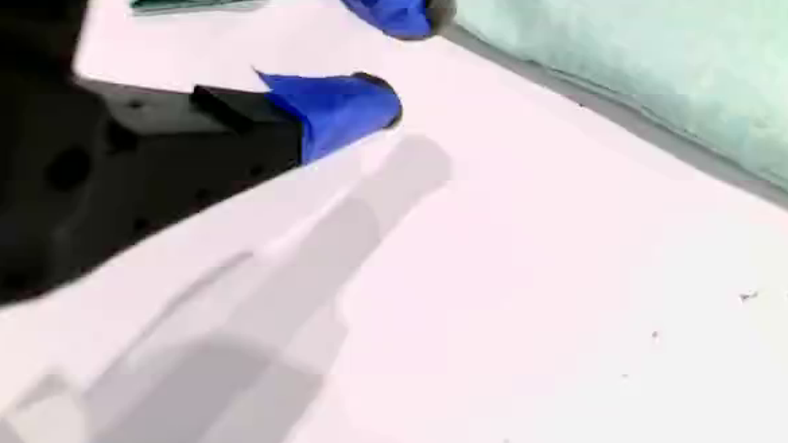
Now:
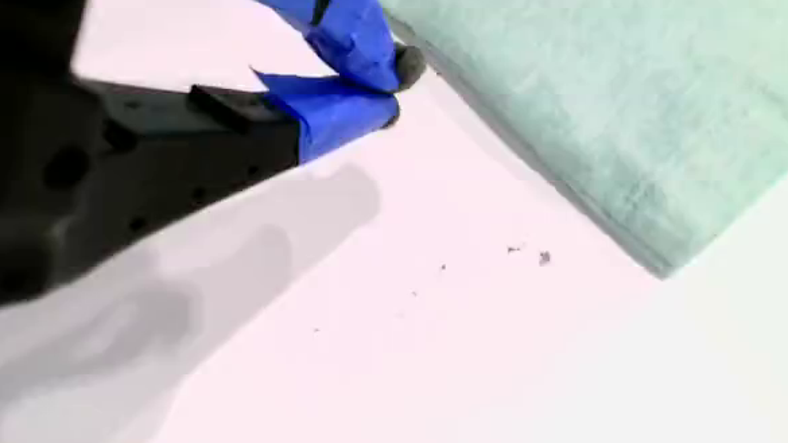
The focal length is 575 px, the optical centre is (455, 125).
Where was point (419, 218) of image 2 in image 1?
[593, 271]
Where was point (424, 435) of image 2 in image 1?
out of view
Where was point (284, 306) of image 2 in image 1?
[458, 402]
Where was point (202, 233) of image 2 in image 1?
[351, 324]
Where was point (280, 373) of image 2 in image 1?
out of view
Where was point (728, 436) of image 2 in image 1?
out of view
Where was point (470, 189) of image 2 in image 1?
[647, 225]
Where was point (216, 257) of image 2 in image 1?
[369, 351]
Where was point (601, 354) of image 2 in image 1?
out of view
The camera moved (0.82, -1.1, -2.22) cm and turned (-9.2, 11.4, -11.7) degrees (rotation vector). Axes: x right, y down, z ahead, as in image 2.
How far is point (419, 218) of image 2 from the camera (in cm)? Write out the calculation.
In image 1: (593, 271)
Lens distortion: too large to triangulate
Depth by eye ≈ 15.6 cm
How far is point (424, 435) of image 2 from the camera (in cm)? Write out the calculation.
In image 1: out of view, so can't triangulate
Depth by eye ≈ 12.5 cm
